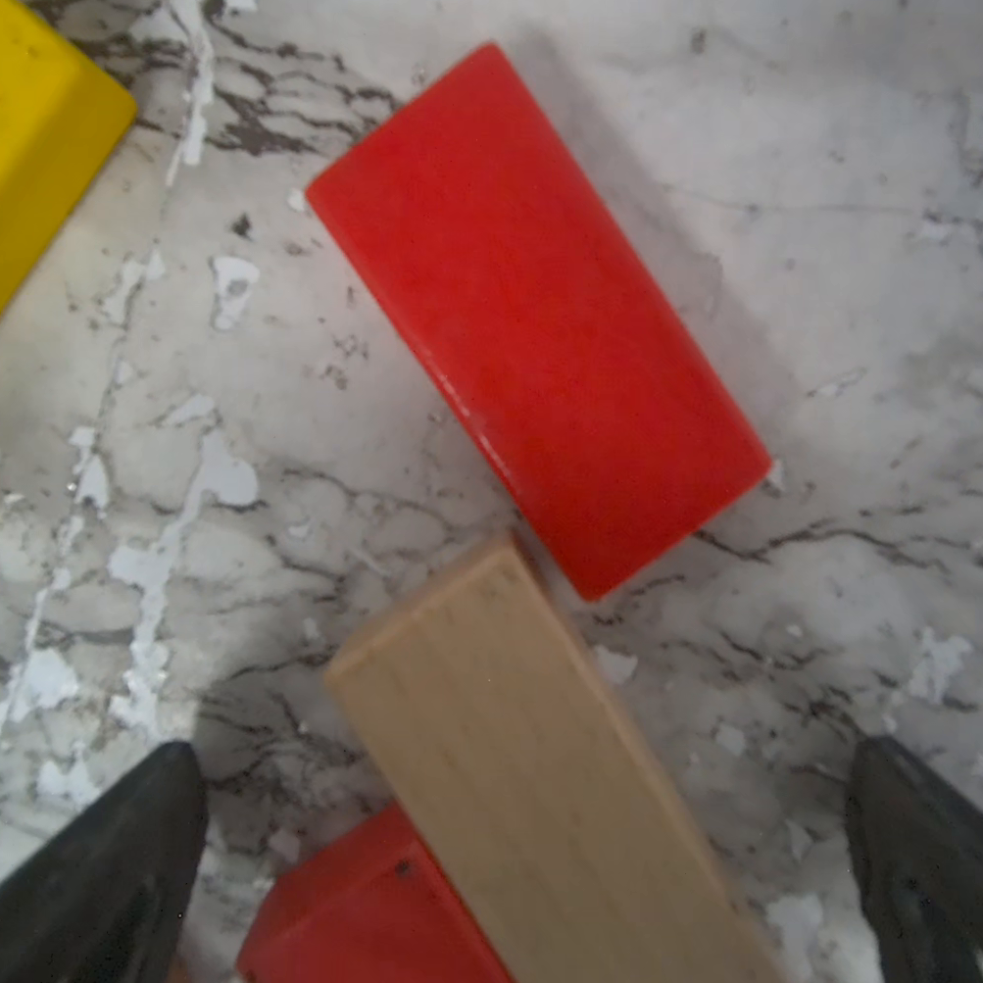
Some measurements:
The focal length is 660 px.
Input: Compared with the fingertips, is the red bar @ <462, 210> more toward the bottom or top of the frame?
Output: top
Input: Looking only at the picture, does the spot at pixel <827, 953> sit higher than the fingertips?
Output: no
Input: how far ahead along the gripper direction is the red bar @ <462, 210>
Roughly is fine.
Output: around 19 mm
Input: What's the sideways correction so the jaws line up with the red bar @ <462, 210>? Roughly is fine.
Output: 6 mm left
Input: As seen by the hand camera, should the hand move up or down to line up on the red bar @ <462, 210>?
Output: up
